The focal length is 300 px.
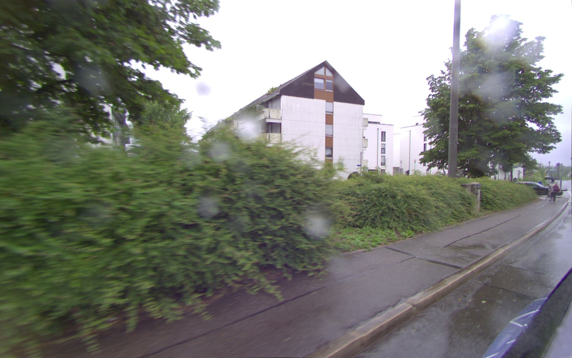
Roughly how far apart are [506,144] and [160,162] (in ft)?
79.4

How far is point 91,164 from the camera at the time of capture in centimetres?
289

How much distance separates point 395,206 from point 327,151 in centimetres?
3049

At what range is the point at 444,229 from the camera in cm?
744

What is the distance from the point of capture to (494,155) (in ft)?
82.3

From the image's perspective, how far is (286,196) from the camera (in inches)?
159

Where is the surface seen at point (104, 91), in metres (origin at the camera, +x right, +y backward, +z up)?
(-3.45, -5.74, 1.56)

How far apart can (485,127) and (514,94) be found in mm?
2743

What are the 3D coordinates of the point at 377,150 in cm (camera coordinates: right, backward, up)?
(2352, -7298, 605)

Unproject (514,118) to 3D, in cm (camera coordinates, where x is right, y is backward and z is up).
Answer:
(1834, -2330, 429)

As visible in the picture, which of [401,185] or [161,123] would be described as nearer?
[401,185]

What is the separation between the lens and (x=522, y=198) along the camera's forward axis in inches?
592

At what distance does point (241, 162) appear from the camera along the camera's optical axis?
29.5 m

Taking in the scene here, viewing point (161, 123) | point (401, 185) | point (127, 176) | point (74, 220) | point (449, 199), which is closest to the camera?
point (74, 220)

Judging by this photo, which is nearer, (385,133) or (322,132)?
(322,132)

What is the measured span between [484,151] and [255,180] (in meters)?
23.6

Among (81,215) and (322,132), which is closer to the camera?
(81,215)

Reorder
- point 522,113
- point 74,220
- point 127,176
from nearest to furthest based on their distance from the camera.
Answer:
1. point 74,220
2. point 127,176
3. point 522,113

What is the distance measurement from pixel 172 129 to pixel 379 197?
48.7 meters

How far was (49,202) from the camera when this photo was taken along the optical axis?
95.4 inches

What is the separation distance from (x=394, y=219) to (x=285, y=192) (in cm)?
416

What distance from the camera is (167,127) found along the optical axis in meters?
51.0

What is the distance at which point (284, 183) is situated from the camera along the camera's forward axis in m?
3.97
